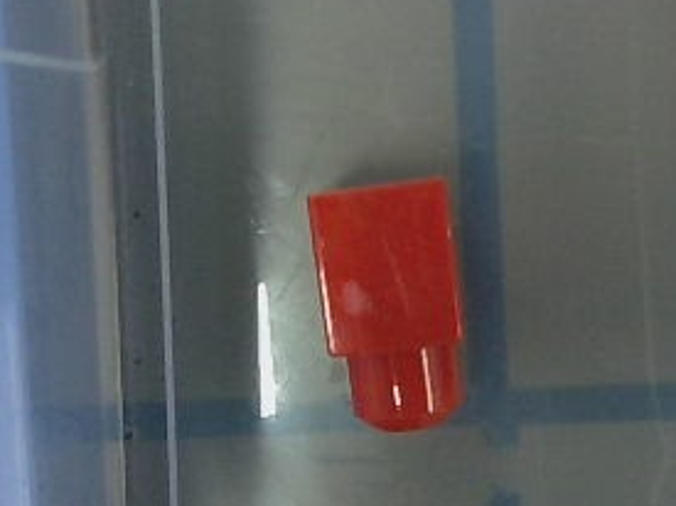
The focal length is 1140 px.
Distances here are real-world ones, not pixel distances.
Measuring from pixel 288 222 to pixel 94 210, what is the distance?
0.048m

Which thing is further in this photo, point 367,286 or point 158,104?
point 158,104

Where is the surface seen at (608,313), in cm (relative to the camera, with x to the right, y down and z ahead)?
(6.8, 1.5, 28.4)

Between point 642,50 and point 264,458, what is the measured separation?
14.1 centimetres

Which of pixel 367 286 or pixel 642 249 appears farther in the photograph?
pixel 642 249

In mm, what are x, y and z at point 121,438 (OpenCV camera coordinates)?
(-55, 48, 298)

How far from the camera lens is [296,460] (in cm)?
29.4

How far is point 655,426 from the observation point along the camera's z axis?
11.18 inches

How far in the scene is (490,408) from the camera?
0.945 ft

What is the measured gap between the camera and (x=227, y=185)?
11.47 inches

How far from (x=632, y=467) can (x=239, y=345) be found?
0.105 metres

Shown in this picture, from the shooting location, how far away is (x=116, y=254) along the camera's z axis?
11.60 inches

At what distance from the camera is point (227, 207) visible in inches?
11.48

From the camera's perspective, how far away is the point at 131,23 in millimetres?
291

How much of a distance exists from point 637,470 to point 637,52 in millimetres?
106

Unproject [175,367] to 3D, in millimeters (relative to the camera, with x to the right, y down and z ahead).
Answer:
(-41, 29, 295)

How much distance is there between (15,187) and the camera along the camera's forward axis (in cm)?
25.6

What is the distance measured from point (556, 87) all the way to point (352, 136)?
52 millimetres

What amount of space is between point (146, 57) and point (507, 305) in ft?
0.360

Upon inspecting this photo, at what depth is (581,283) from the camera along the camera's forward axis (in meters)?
0.284
